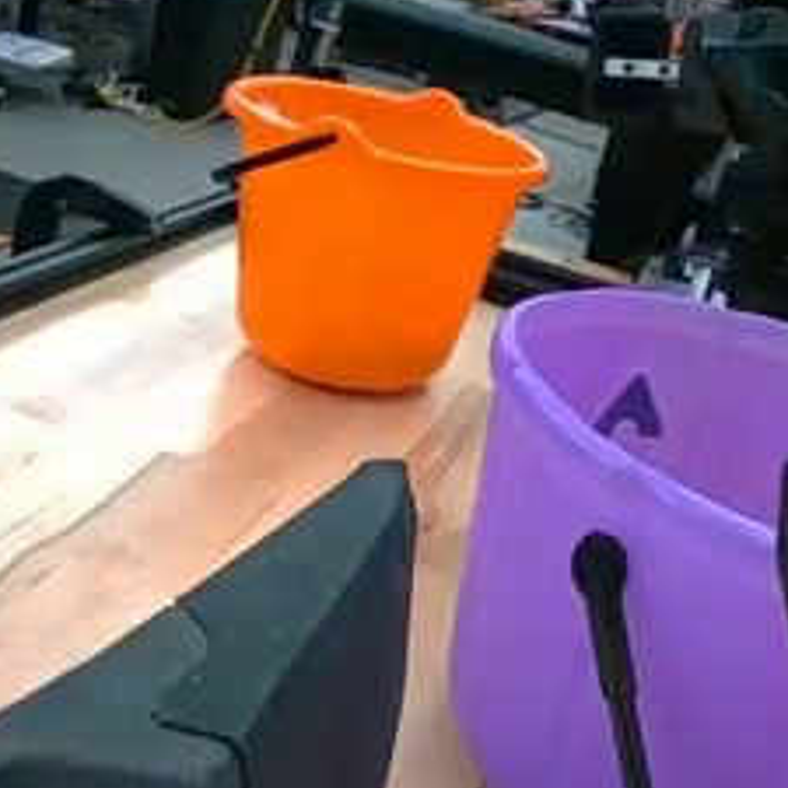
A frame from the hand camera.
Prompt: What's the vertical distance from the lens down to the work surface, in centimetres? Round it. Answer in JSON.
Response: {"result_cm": 25}

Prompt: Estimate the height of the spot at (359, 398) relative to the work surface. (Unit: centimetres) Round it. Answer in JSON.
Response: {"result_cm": 0}

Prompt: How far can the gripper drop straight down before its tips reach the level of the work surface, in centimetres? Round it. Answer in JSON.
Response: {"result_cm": 20}

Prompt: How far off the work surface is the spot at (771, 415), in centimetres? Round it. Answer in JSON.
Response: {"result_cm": 10}

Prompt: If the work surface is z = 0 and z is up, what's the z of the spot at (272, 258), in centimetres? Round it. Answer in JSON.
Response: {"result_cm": 6}

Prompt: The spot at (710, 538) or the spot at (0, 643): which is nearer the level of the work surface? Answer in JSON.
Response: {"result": "spot at (0, 643)"}

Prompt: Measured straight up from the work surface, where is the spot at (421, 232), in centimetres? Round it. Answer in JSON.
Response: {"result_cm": 10}

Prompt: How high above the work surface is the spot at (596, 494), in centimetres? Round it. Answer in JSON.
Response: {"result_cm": 13}

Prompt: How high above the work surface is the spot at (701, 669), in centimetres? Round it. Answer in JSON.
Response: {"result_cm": 10}

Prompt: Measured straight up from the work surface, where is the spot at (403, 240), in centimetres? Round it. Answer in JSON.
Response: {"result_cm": 9}

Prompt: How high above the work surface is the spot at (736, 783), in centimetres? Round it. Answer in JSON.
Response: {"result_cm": 7}

